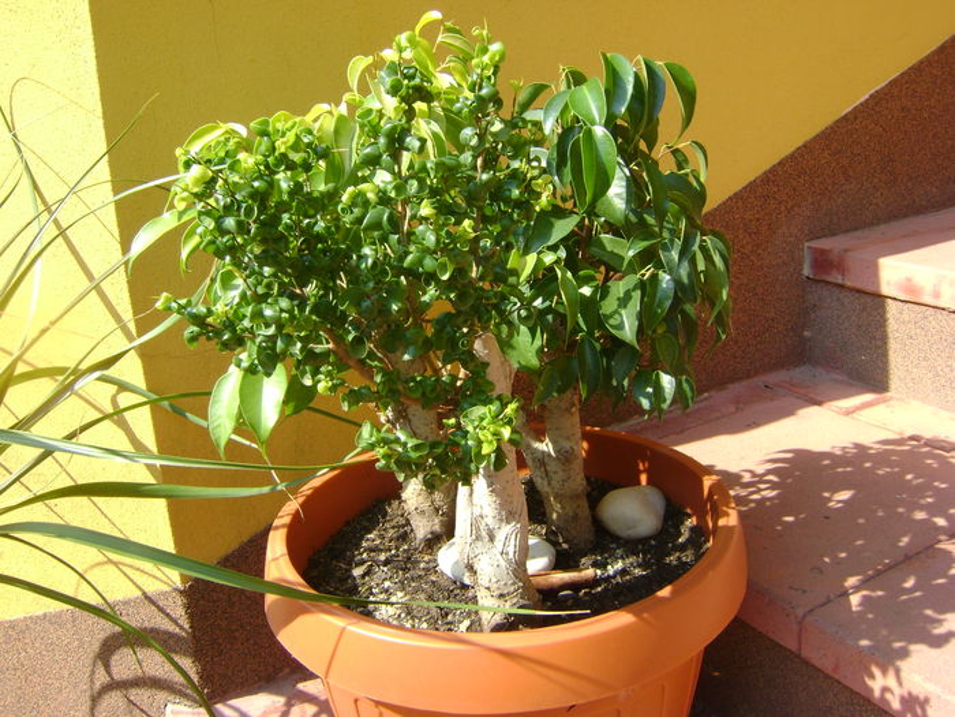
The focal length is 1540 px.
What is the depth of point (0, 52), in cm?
139.4
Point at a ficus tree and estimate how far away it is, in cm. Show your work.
Position in the image: (456, 275)
Edges: (156, 231), (723, 313)
Span in pixels = √((723 - 156)² + (313 - 231)²) = 573 px
Physical span ≈ 45.4 cm
Distance = focal length · physical span / span in pixels = 1540 · 45.4 / 573 = 122.0 cm
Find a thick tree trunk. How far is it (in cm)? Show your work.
Position in the image: (495, 521)
Edges: (487, 335), (498, 627)
Span in pixels = √((498 - 487)² + (627 - 335)²) = 292 px
Physical span ≈ 25.5 cm
Distance = focal length · physical span / span in pixels = 1540 · 25.5 / 292 = 134.5 cm
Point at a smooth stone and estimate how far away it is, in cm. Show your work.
Position in the image: (534, 559)
Edges: (438, 563), (555, 555)
Span in pixels = √((555 - 438)² + (563 - 555)²) = 117 px
Physical span ≈ 11.0 cm
Distance = focal length · physical span / span in pixels = 1540 · 11.0 / 117 = 144.8 cm
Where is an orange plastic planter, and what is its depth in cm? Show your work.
Position in the image: (527, 658)
Edges: (273, 630), (740, 601)
Span in pixels = √((740 - 273)² + (630 - 601)²) = 468 px
Physical span ≈ 38.1 cm
Distance = focal length · physical span / span in pixels = 1540 · 38.1 / 468 = 125.4 cm
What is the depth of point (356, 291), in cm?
116.7
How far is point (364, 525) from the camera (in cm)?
152.5
